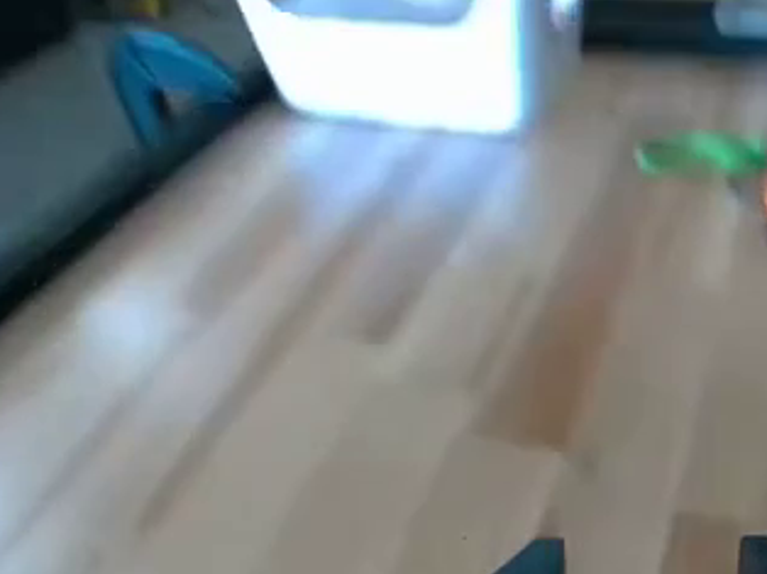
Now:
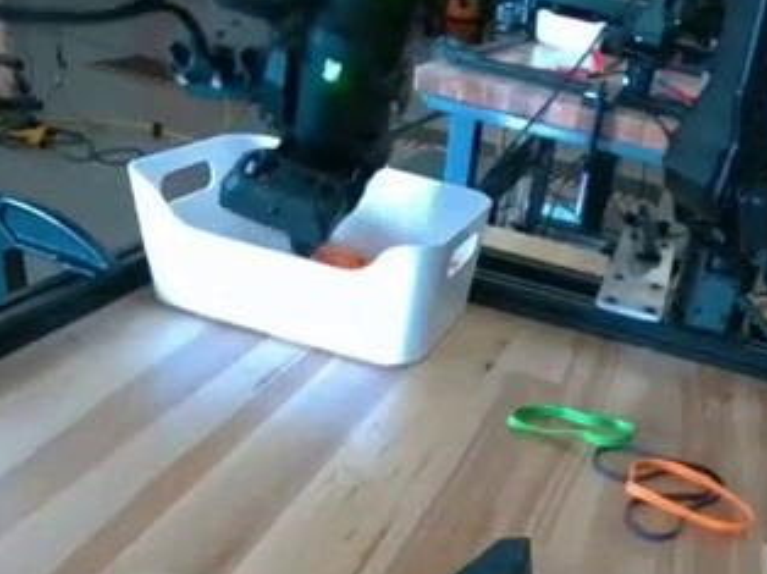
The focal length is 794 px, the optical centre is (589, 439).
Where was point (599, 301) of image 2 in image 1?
[720, 22]
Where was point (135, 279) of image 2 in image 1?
[261, 88]
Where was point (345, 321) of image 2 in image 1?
[457, 85]
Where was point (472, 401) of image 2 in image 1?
[598, 148]
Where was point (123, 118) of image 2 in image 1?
out of view
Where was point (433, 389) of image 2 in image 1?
[557, 142]
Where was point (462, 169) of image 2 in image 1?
out of view
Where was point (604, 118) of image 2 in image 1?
out of view
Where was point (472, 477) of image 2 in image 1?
[606, 218]
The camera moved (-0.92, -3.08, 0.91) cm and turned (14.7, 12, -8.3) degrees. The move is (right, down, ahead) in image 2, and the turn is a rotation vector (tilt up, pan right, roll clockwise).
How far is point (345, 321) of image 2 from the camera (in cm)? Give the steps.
Match in image 1: (457, 85)
Lens distortion: small
Without the rotation = (457, 85) rotated by (-14.7, -12, 8.3) degrees = (333, 271)
Parallax in y = 271 − 321 = -50 px
Pixels from centre = 271 − 439 = -168 px
Depth = (focal length × move down − pixels from centre × move ahead) ÷ parallax = (794 × (-3.08) − (-168) × 0.91) ÷ (-50) = (-2445.52 − (-152.88)) ÷ (-50) = -2292.64 ÷ (-50) = 45.9 cm
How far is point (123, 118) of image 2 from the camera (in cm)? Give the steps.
Match in image 1: out of view, so can't triangulate
Depth ≈ 353.8 cm
